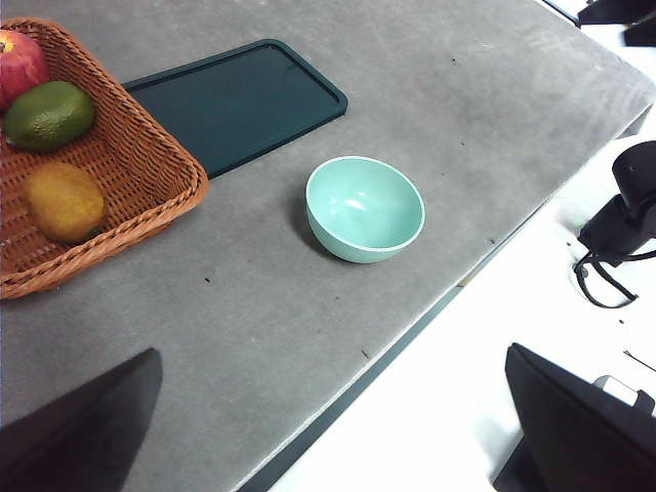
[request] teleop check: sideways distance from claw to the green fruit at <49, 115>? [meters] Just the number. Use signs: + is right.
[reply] -0.26
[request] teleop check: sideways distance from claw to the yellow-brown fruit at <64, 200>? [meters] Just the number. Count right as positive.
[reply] -0.22
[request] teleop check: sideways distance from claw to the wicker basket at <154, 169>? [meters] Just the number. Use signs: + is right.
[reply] -0.17
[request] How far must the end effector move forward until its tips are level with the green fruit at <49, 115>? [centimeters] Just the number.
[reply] 33
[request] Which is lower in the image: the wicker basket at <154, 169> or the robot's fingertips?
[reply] The robot's fingertips
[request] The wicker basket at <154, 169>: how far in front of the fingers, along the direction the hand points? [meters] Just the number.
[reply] 0.33
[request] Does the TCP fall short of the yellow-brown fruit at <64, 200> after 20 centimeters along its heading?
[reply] Yep
